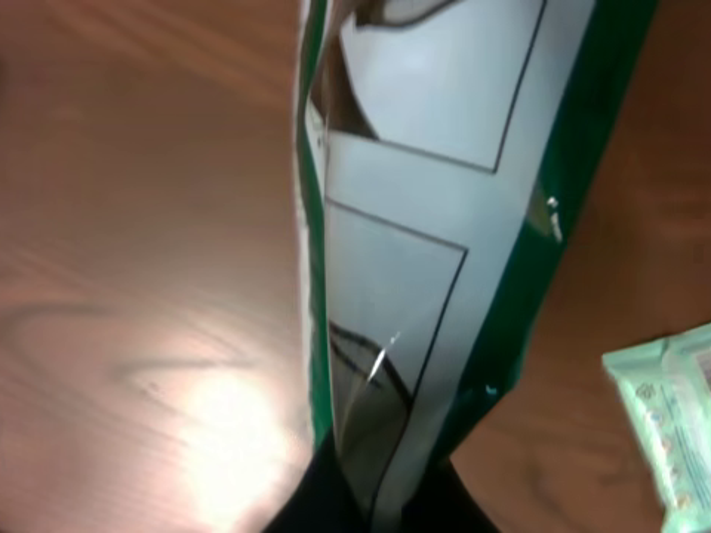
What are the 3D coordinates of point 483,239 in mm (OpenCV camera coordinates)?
(17, -4, 62)

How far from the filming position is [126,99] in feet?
1.105

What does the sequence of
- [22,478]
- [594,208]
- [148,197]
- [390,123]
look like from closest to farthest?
[390,123] → [594,208] → [148,197] → [22,478]

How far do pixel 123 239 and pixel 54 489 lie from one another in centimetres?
19.8

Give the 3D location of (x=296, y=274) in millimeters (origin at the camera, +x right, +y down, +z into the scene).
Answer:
(-40, 6, 337)

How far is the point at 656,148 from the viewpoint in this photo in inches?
12.17

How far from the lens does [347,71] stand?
6.3 cm

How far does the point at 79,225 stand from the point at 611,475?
416mm

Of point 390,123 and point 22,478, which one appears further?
point 22,478

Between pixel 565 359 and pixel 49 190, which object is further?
pixel 49 190

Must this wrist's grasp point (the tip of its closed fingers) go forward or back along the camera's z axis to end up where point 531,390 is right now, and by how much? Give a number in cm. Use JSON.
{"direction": "forward", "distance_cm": 23.5}

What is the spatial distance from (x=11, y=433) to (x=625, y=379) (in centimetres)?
44.7

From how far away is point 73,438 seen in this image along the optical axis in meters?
0.362

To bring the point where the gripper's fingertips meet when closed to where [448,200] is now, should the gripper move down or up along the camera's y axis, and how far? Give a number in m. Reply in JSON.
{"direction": "up", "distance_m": 0.043}

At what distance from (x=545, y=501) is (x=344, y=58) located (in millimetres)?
361

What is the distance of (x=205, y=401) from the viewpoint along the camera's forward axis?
35.0 centimetres

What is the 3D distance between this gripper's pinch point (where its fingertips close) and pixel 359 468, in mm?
28

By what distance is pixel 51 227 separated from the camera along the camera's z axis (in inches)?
13.75

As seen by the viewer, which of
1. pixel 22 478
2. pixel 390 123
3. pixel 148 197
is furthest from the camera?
pixel 22 478

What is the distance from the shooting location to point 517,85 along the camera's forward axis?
56mm

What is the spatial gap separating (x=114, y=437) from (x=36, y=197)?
7.18 inches

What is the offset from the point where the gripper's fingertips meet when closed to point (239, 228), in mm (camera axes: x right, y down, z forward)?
(-84, -61, 243)

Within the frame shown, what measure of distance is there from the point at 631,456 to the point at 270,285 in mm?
280

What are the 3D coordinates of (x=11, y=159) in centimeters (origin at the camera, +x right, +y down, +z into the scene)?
(-24.4, -7.6, 34.7)

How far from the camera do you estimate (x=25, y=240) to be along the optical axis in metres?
0.352

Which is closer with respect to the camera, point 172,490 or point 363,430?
point 363,430

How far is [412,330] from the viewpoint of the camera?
6.5cm
